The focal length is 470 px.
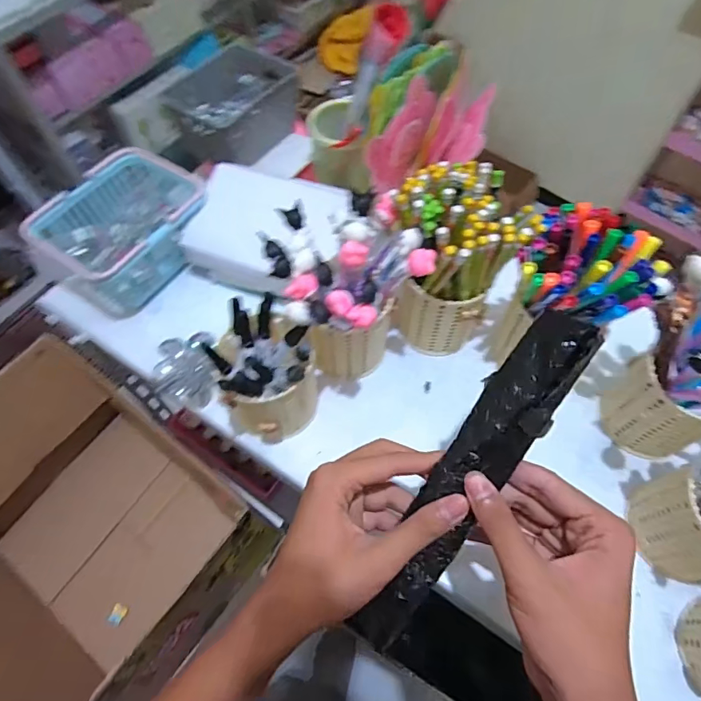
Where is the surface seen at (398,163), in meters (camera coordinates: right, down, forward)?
(0.045, -0.178, 0.446)

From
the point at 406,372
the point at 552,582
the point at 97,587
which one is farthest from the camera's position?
the point at 97,587

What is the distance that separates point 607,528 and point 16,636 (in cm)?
74.3

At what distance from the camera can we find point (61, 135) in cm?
116.4

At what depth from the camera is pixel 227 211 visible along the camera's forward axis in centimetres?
53.6

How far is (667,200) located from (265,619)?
1.792 metres

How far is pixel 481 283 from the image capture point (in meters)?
0.401

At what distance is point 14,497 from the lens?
2.370 feet

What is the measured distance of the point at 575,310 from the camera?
34.9 centimetres

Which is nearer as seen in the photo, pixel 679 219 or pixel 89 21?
pixel 89 21

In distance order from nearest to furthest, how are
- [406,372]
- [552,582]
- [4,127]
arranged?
[552,582] < [406,372] < [4,127]

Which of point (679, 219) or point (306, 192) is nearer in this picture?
point (306, 192)

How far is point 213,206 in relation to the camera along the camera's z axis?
52.4cm

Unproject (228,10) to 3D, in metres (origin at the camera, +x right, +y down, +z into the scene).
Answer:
(-0.351, -0.978, 1.351)

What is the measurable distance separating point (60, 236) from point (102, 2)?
3.246ft

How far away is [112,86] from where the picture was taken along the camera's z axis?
1217 millimetres

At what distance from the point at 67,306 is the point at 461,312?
1.425 ft

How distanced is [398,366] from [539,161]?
1.622 meters

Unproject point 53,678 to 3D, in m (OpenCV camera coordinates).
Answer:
(-0.411, 0.453, 0.649)

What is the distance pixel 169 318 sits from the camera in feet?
1.747

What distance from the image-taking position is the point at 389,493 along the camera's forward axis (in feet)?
1.141

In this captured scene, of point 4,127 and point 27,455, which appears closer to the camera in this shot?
point 27,455

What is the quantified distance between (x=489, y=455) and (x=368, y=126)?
0.318m
